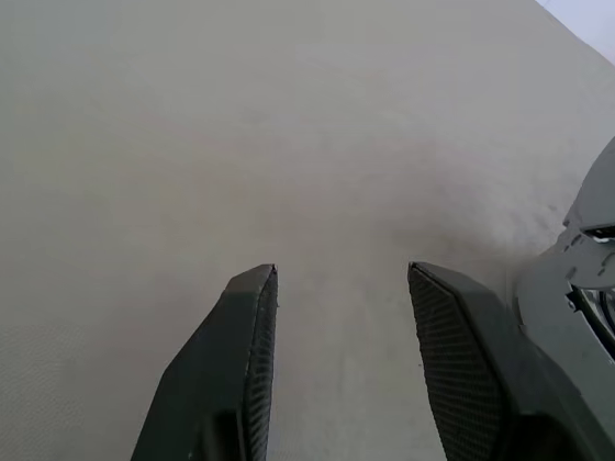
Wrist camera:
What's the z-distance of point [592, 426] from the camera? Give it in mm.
58

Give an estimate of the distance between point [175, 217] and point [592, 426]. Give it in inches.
4.9

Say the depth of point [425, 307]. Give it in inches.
3.6

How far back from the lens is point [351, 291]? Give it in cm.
15.5

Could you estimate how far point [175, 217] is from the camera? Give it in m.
0.146

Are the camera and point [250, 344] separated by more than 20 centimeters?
no

